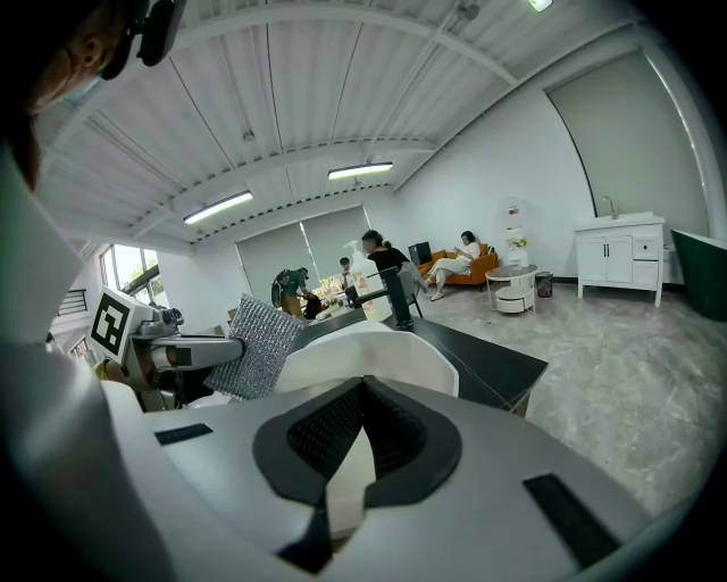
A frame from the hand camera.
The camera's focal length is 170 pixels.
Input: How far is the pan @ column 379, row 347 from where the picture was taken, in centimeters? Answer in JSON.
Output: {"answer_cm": 29.8}
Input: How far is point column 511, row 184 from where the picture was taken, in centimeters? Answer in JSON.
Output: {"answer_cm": 182.6}
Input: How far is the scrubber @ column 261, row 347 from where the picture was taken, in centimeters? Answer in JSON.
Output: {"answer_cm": 19.2}
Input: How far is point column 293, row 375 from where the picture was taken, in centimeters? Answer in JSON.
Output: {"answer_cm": 29.7}
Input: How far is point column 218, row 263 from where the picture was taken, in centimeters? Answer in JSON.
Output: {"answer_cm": 346.7}
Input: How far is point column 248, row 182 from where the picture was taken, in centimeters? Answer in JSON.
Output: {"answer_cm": 226.2}
